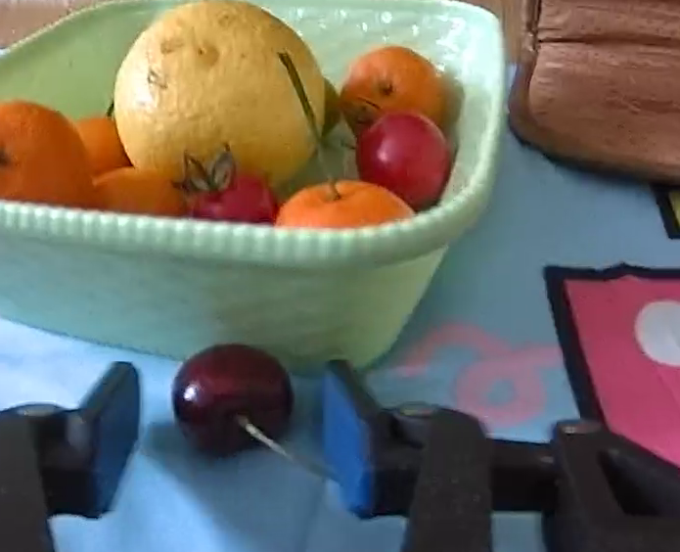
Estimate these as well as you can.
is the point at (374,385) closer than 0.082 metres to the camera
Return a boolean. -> false
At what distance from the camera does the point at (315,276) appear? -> roughly 0.144 metres
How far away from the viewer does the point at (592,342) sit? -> roughly 0.187 metres
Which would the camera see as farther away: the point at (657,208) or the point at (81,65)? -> the point at (81,65)
